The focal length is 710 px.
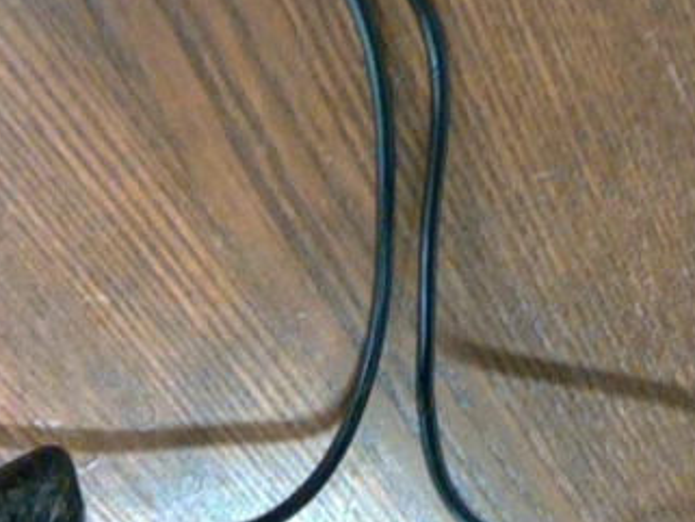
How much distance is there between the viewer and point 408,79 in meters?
0.129

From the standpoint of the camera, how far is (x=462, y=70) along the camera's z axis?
129 millimetres

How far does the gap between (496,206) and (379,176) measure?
0.025 meters

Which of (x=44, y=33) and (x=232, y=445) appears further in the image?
(x=232, y=445)

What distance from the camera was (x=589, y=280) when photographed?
0.144 metres

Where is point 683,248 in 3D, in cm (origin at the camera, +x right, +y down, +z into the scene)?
(7.2, -0.3, 14.3)

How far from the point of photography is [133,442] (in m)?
0.147

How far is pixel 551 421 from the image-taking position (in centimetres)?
15.3

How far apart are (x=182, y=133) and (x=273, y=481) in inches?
2.90

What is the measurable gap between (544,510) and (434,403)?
0.134ft

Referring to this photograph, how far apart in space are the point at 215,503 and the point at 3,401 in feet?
0.149

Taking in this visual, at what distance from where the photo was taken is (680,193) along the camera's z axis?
14.0 cm

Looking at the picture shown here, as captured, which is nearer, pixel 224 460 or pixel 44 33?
pixel 44 33

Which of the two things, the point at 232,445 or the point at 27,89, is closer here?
the point at 27,89

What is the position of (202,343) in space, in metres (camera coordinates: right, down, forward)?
(-0.028, 0.016, 0.142)

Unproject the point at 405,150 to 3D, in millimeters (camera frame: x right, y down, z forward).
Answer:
(11, -21, 133)

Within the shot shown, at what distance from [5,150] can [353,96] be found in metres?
0.061

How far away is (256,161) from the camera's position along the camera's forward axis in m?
0.132

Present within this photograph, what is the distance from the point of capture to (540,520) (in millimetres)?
161

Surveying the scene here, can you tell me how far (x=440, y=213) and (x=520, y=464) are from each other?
0.203ft

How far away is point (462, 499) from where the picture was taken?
15.7cm
